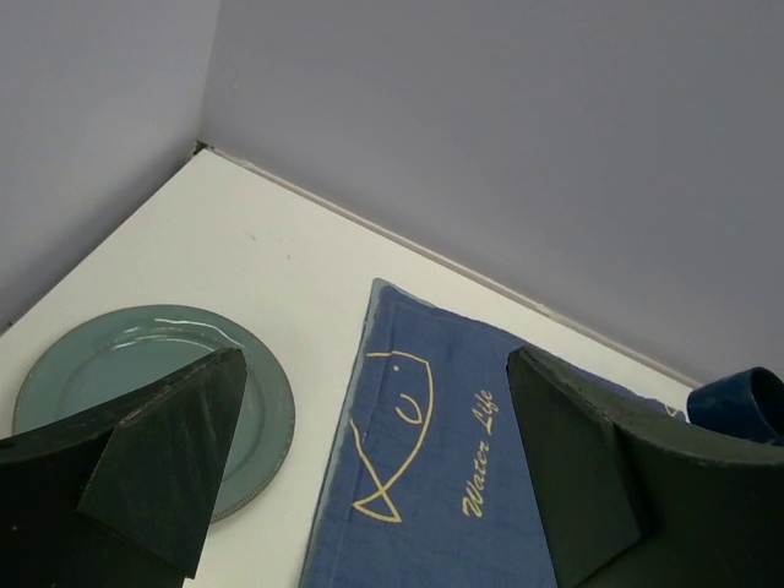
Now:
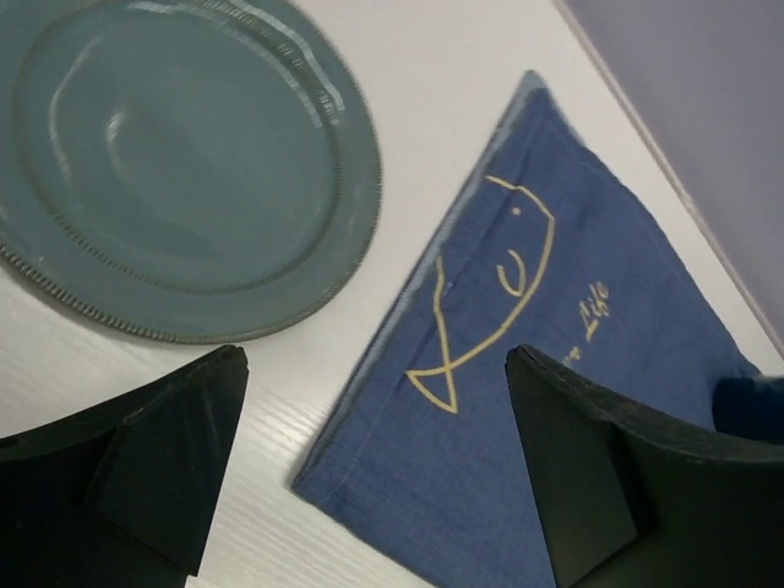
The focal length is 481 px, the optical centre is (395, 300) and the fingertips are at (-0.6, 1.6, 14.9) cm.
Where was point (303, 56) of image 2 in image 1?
[217, 332]
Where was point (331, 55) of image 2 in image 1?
[230, 323]
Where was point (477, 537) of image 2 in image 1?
out of view
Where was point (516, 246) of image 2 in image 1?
[405, 391]
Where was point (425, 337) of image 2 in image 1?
[359, 475]
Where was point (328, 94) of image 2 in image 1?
[236, 348]
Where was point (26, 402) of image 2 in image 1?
out of view
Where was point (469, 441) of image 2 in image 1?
[422, 540]
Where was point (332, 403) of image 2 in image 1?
[304, 546]
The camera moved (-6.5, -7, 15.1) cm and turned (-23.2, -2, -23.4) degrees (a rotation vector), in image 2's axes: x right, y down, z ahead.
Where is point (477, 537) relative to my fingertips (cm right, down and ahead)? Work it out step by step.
In image 1: out of view, so can't triangulate
Depth ≈ 33.7 cm
Right of the camera = (x - centre x) · depth / focal length = (477 - 395) · 33.7 / 481 = 5.7 cm
Down from the camera = (y - centre y) · depth / focal length = (537 - 300) · 33.7 / 481 = 16.6 cm
From the fingertips = (right, down, depth) - fingertips = (5.7, 16.6, 33.7) - (-0.6, 1.6, 14.9) = (6.3, 15.0, 18.8) cm
Is that point where the fingertips would close? no
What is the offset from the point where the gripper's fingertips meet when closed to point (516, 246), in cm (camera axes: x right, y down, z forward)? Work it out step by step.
In image 1: (405, 391)
Lens distortion: small
With the camera's turn undone = (405, 391) rotated by (23.2, 2, 23.4) degrees = (424, 199)
Shift in x = 424 - 516 = -92 px
Pixels from centre = 424 - 395 = 29 px
Depth = (focal length · move right - pixels from centre · move ahead) / shift = (481 · (-6.5) - 29 · 15.1) / (-92) = (-3126.5 - 437.9) / (-92) = -3564.4 / (-92) = 38.7 cm
Right of the camera = (x - centre x) · depth / focal length = (516 - 395) · 38.7 / 481 = 9.7 cm
Down from the camera = (y - centre y) · depth / focal length = (246 - 300) · 38.7 / 481 = -4.3 cm
From the fingertips = (right, down, depth) - fingertips = (9.7, -4.3, 38.7) - (-0.6, 1.6, 14.9) = (10.3, -5.9, 23.8) cm
Is that point where the fingertips would close? no
